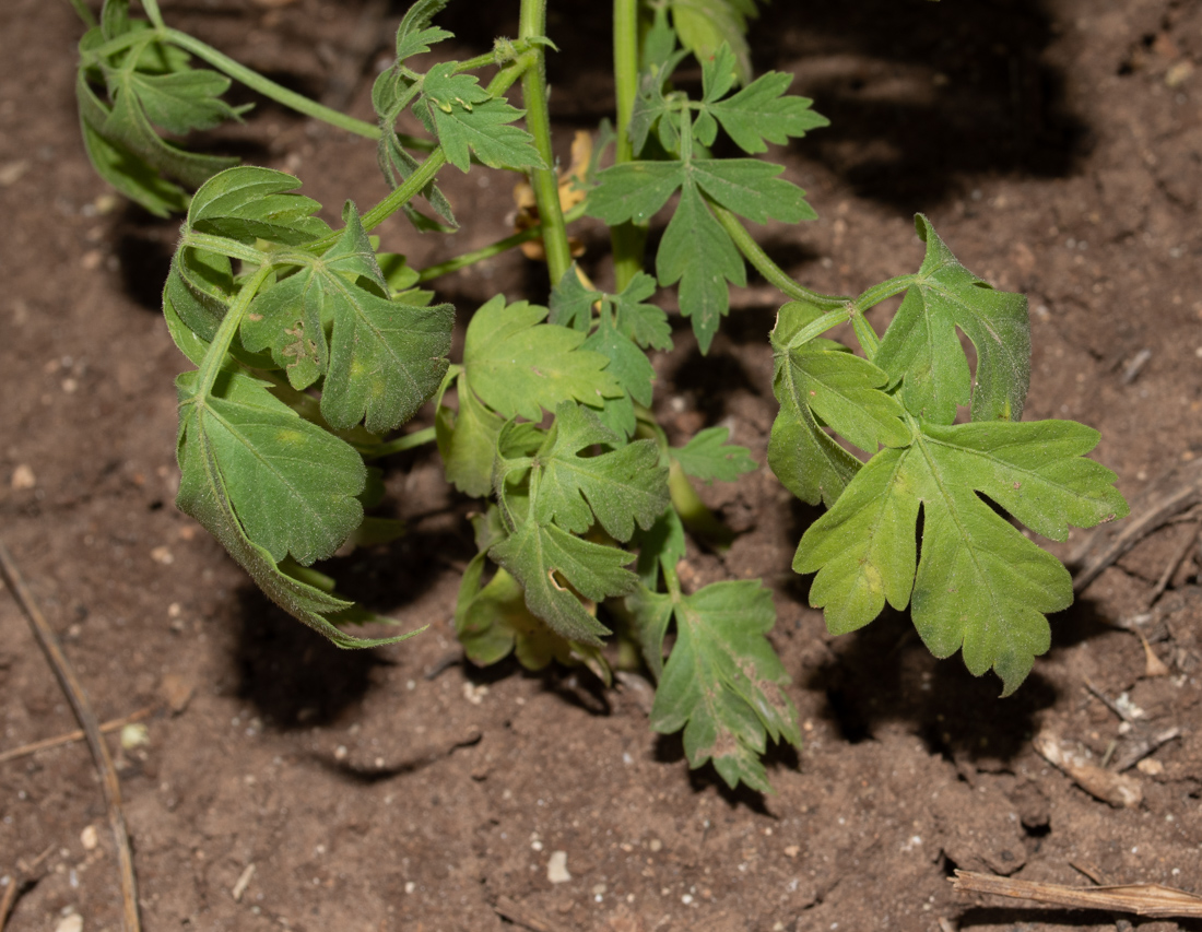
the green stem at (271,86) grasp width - 0.3 cm
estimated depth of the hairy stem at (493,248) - 25.7 cm
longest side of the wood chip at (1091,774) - 2.1 cm
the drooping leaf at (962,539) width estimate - 4.8 cm
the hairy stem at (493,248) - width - 0.2 cm
